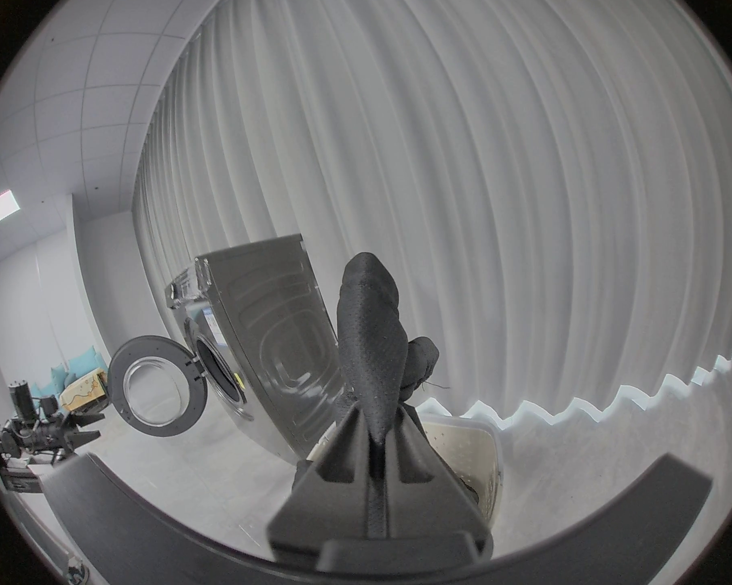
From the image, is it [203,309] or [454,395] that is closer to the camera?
[203,309]

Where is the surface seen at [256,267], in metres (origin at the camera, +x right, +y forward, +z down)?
(-0.336, 0.597, -0.076)

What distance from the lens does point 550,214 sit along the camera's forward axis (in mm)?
390

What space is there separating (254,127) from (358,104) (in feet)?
1.836

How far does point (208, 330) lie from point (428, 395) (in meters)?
0.887

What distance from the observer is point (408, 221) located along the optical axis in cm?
59.6

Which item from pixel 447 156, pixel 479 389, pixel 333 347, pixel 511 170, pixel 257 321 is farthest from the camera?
pixel 333 347

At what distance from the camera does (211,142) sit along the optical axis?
90.2 cm

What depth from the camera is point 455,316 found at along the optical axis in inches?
23.84

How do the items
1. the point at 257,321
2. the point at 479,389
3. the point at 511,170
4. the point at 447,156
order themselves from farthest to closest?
the point at 479,389
the point at 257,321
the point at 447,156
the point at 511,170

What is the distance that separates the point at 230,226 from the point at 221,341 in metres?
0.846

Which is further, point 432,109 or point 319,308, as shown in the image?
point 319,308

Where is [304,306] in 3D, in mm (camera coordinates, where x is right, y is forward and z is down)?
(-224, 749, 50)

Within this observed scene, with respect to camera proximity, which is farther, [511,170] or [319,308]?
[319,308]

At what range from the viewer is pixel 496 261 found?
1.645 feet

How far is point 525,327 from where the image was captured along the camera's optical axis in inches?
20.02

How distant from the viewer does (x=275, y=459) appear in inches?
29.40

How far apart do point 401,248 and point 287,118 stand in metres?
0.681

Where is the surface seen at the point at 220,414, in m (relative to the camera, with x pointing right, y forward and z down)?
(-0.994, 1.124, 0.826)

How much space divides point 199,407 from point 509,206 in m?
1.385

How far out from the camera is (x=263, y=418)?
58.8 cm

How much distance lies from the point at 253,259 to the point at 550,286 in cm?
85.5

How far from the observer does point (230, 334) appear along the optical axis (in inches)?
19.76
